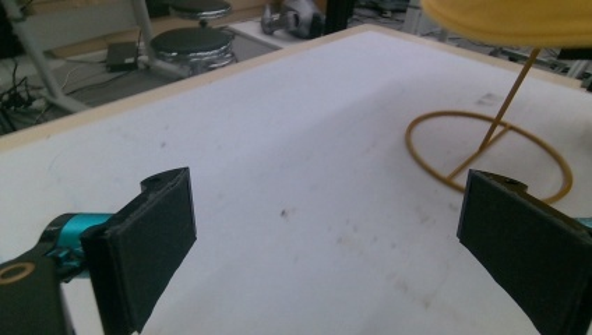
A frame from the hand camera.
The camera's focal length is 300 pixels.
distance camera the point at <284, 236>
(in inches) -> 9.1
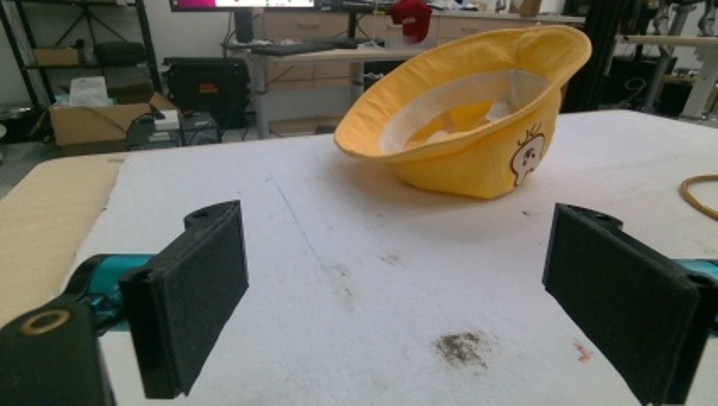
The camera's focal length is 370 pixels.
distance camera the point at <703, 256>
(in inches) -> 9.6
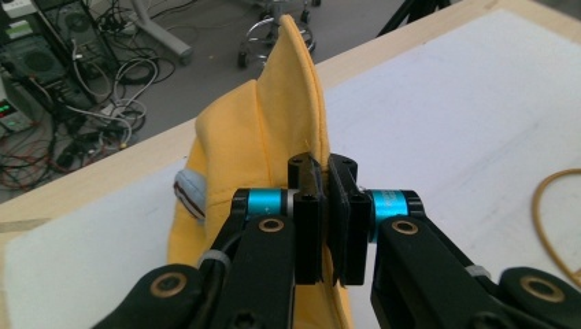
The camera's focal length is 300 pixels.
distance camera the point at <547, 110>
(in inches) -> 15.1
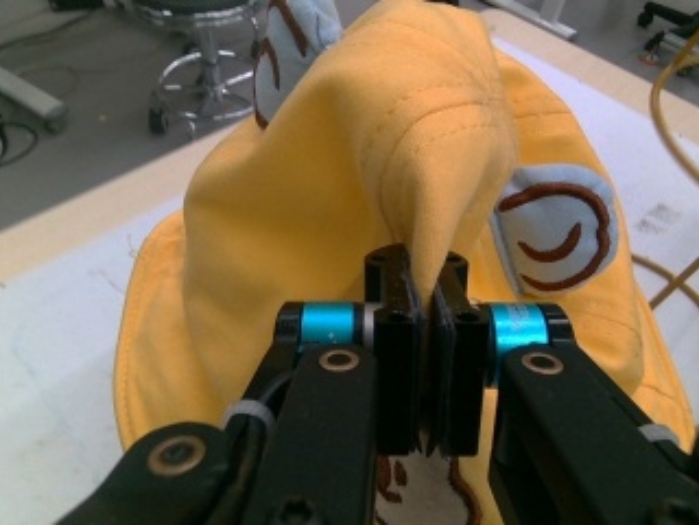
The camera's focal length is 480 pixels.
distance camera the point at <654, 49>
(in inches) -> 75.9
